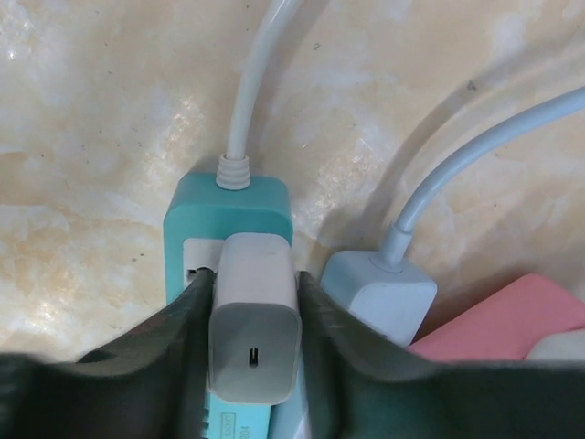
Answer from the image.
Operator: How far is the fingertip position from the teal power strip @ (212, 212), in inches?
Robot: 1.2
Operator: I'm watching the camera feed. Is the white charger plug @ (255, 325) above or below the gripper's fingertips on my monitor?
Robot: below
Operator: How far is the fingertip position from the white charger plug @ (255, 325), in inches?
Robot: 1.3
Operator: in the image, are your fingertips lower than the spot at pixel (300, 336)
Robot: no
